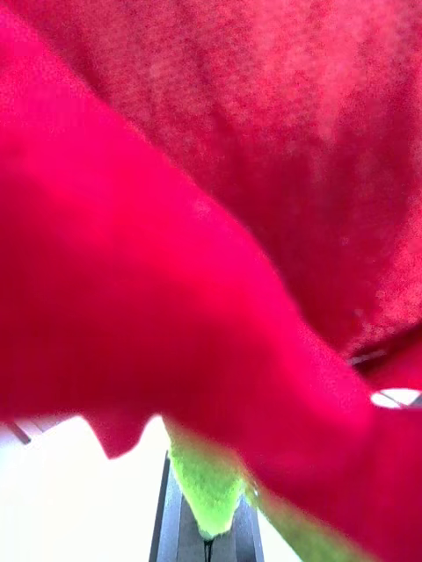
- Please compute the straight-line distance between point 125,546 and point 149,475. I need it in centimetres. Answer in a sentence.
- The distance of point 125,546 from point 149,475 is about 8.0 centimetres.
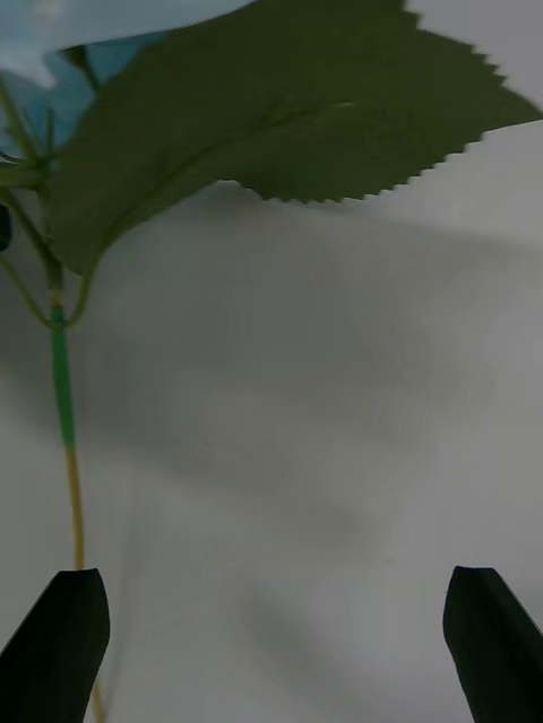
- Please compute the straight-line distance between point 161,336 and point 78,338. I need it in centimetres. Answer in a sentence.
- The distance of point 161,336 from point 78,338 is about 3.8 centimetres.
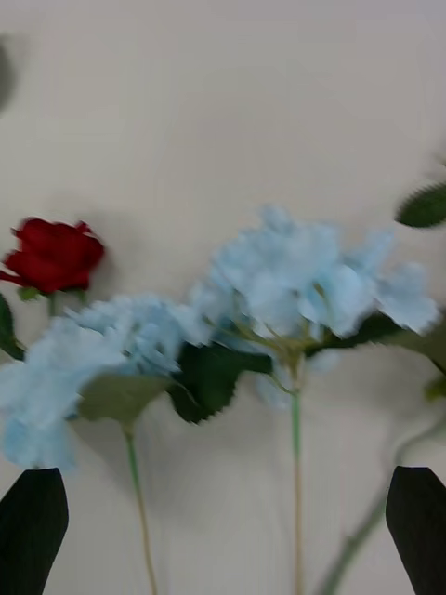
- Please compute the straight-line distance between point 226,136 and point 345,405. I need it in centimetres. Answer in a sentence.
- The distance of point 226,136 from point 345,405 is about 25.0 centimetres.
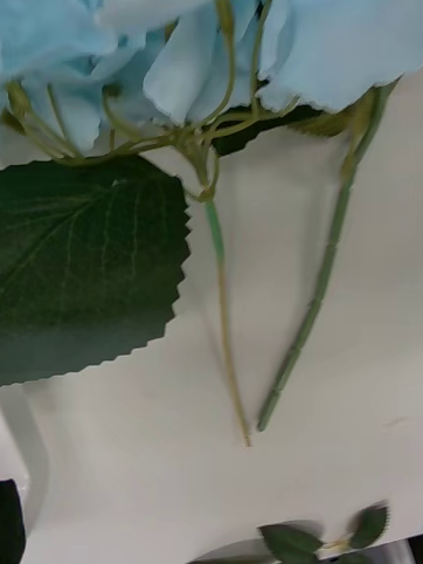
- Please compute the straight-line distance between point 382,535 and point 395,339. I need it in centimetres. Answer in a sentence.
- The distance of point 382,535 from point 395,339 is about 20.5 centimetres.
